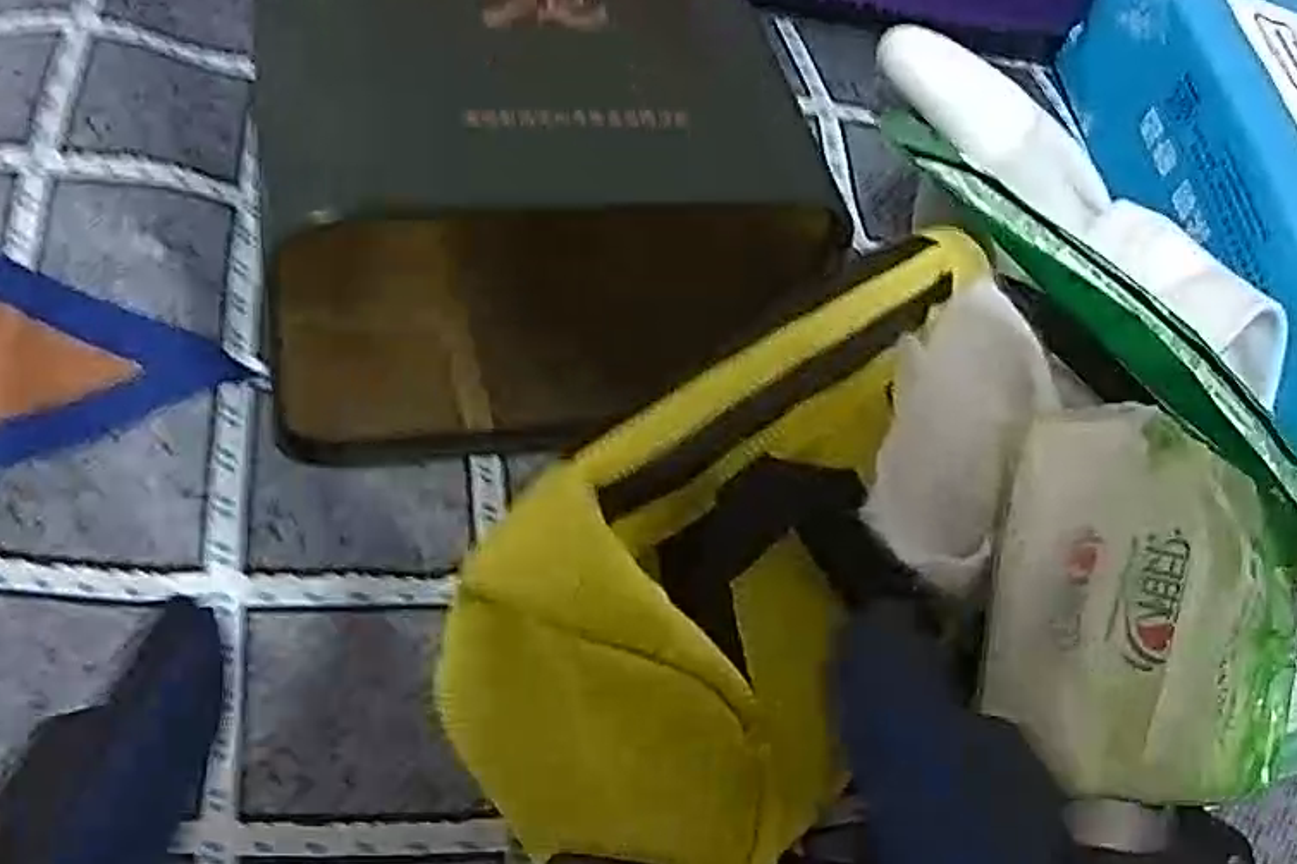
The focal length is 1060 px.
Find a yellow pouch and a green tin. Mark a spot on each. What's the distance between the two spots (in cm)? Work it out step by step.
Yellow pouch: at (656, 629), depth ≈ 10.5 cm
Green tin: at (518, 112), depth ≈ 13.4 cm
Difference in the image plane ≈ 6.1 cm
Depth difference = 13.4 - 10.5 = 2.9 cm
Total distance = sqrt(difference in the image plane^2 + depth difference^2) = sqrt(6.1^2 + 2.9^2) = 6.8 cm
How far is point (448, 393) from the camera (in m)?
0.16
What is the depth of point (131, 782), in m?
0.08
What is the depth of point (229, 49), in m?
0.22
